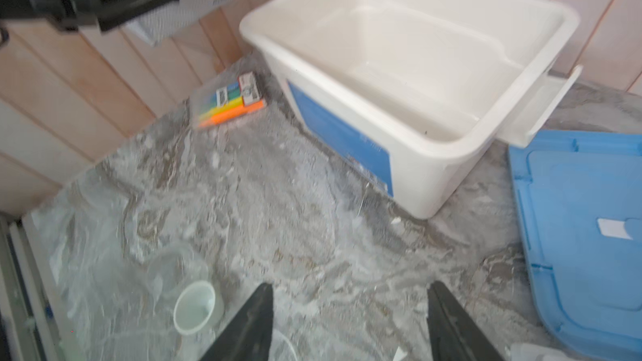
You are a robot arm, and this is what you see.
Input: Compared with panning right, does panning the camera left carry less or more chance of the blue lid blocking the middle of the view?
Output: less
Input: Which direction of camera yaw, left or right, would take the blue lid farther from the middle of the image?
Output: left
